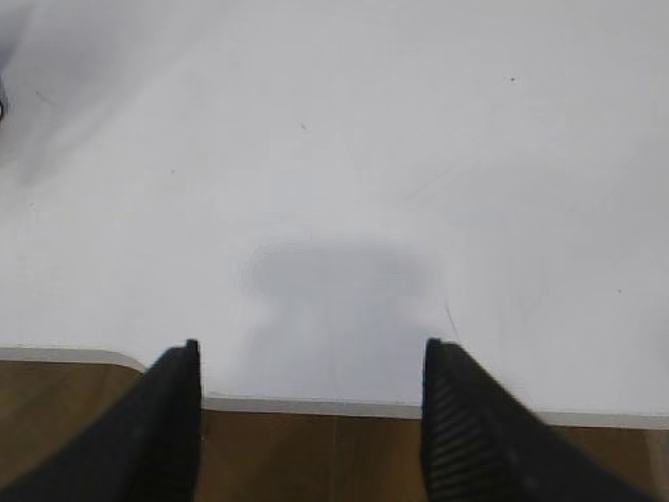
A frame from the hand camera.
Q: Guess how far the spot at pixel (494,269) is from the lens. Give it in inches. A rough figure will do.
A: 15 in
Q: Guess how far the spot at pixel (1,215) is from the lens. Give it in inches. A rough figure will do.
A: 16 in
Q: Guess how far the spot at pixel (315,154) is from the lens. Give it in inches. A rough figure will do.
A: 17 in
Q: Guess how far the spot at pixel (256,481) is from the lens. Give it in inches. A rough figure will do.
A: 44 in
